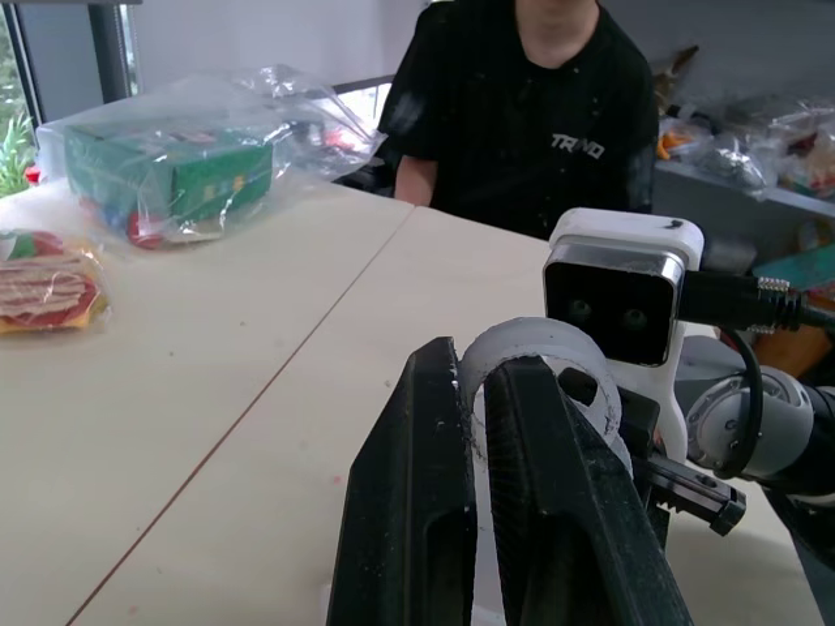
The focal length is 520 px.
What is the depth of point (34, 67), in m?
0.72
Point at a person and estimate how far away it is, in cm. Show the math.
Pixel: (523, 106)
Edges: (380, 119), (658, 119)
Apparent size = 658 - 380 = 278 px
True size: about 47.5 cm
Distance = focal length * true size / apparent size = 520 * 47.5 / 278 = 88.8 cm
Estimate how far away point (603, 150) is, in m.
0.87
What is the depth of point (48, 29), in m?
0.70
